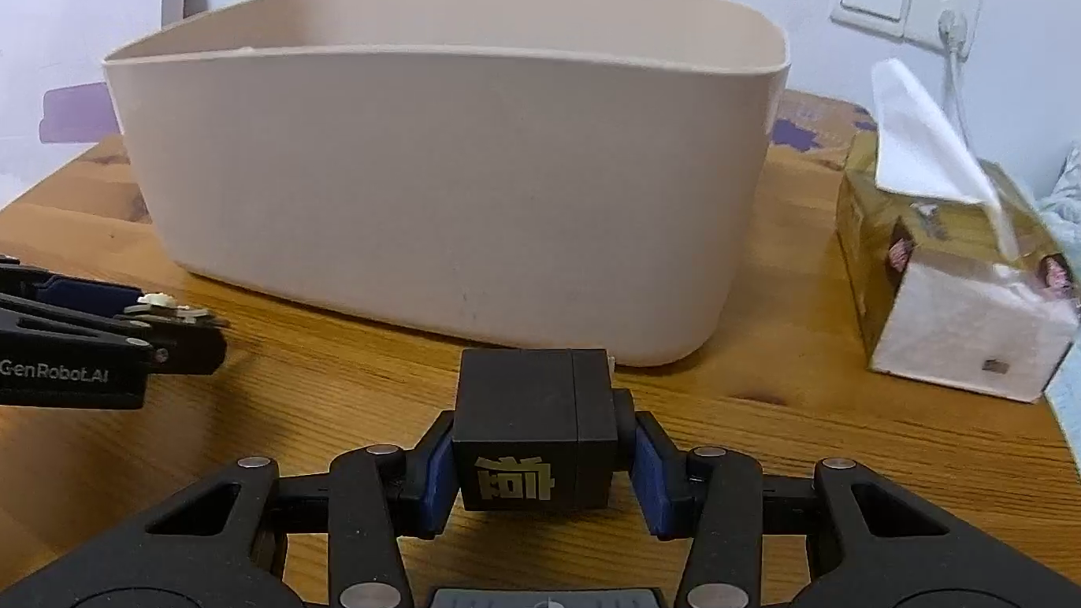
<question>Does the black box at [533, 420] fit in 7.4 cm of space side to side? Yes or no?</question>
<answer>Yes</answer>
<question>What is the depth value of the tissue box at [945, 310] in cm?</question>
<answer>Roughly 19.5 cm</answer>
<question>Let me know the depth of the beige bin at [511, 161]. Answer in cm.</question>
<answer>Roughly 16.5 cm</answer>
